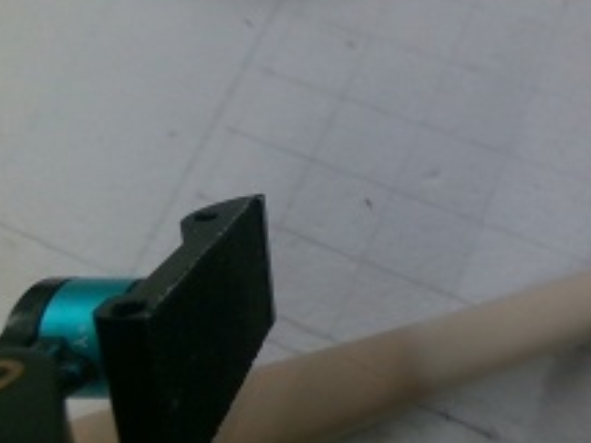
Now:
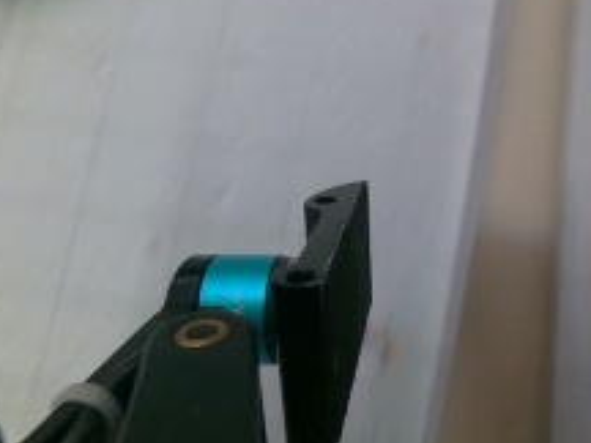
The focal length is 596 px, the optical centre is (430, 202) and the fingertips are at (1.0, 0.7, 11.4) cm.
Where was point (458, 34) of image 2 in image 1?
out of view
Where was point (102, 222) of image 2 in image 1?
[327, 176]
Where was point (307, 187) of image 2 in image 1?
[508, 186]
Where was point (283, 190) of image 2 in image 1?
[486, 184]
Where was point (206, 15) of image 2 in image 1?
[449, 25]
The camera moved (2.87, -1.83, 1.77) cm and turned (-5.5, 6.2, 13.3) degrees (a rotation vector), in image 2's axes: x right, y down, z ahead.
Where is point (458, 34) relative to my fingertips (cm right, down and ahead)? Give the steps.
Match in image 1: out of view, so can't triangulate
Estimated depth: about 14.2 cm
Right of the camera = (x - centre x) * depth / focal length = (458 - 430) * 14.2 / 596 = 0.7 cm
Down from the camera = (y - centre y) * depth / focal length = (34 - 202) * 14.2 / 596 = -4.0 cm
From the fingertips = (right, down, depth) - fingertips = (0.7, -4.0, 14.2) - (1.0, 0.7, 11.4) = (-0.3, -4.7, 2.8) cm
Would the fingertips close on that exact spot? no
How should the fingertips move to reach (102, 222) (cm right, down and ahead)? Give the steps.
Match in image 1: (327, 176)
Lens distortion: small
Without the rotation = (327, 176) rotated by (5.5, -6.2, -13.3) degrees = (248, 150)
Shift in x = 248 - 102 = 146 px
Pixels from centre = 248 - 430 = -182 px
Depth = (focal length * move right - pixels from centre * move ahead) / shift = (596 * 2.87 - (-182) * 1.77) / 146 = (1710.52 - (-322.14)) / 146 = 2032.66 / 146 = 13.9 cm
Right of the camera = (x - centre x) * depth / focal length = (102 - 430) * 13.9 / 596 = -7.6 cm
Down from the camera = (y - centre y) * depth / focal length = (222 - 202) * 13.9 / 596 = 0.5 cm
From the fingertips = (right, down, depth) - fingertips = (-7.6, 0.5, 13.9) - (1.0, 0.7, 11.4) = (-8.6, -0.2, 2.5) cm
Would the fingertips close on that exact spot? no
